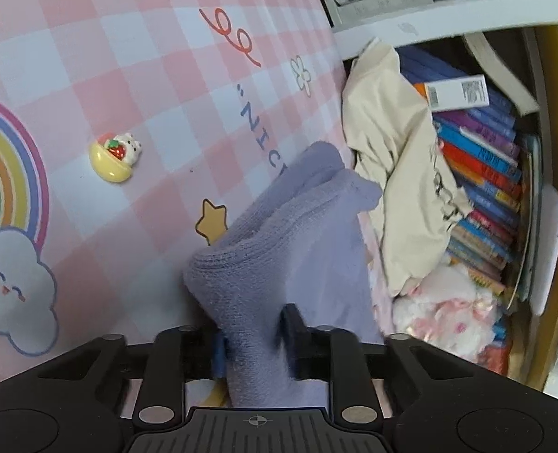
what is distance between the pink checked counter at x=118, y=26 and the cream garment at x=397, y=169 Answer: Around 37.2 cm.
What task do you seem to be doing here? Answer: I seem to be handling or folding a greyish-purple cloth on a table.
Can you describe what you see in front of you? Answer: A greyish-purple cloth lies bunched up on a pink and white checked surface printed with cartoon designs, with my dark gripper at the bottom of the view. Beyond it are a crumpled cream cloth and a white rack with prongs holding colourful items. A small yellow object with a bit of red and white sits off to the left.
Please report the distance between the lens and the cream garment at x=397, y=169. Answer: Around 42.1 cm.
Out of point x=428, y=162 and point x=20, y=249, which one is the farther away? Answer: Point x=428, y=162.
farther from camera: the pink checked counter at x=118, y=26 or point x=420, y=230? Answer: Point x=420, y=230.
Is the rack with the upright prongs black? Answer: No, the rack is white.
